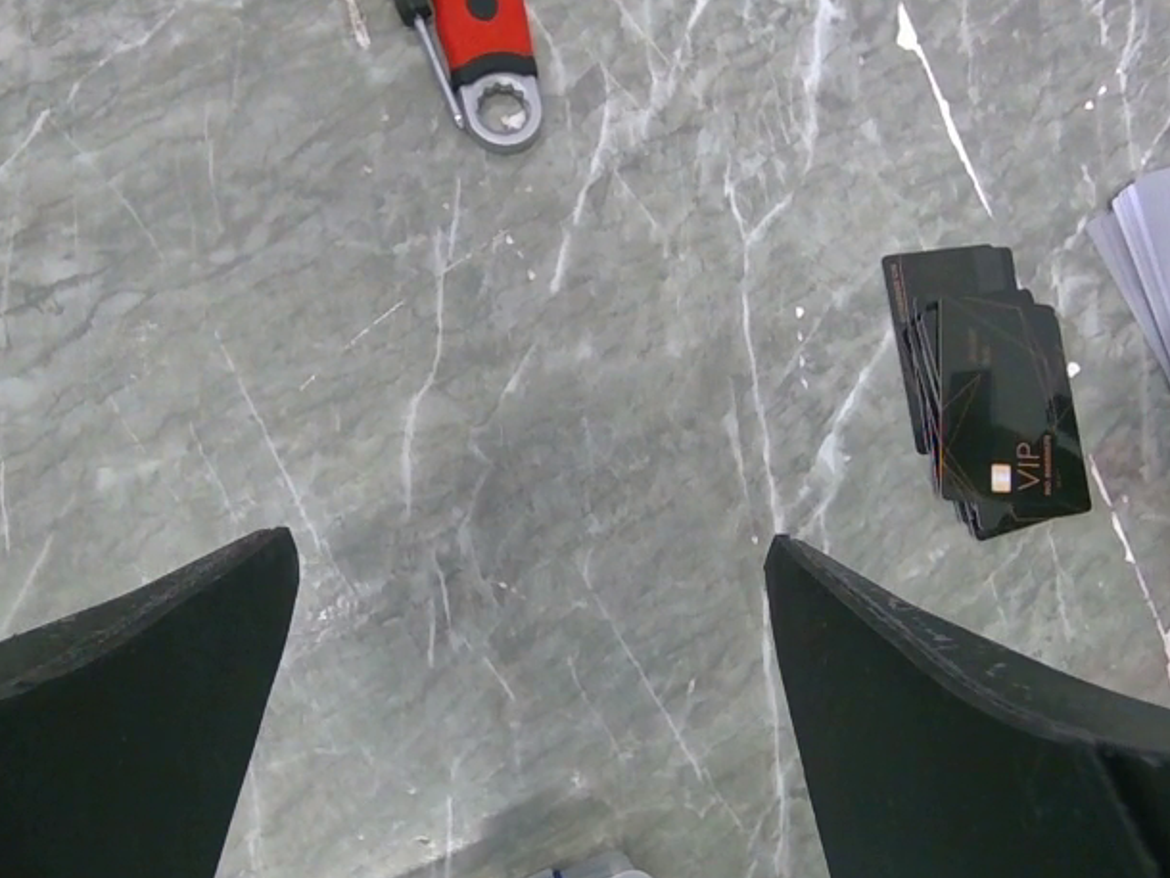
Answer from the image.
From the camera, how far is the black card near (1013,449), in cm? 34cm
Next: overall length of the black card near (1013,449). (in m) 0.09m
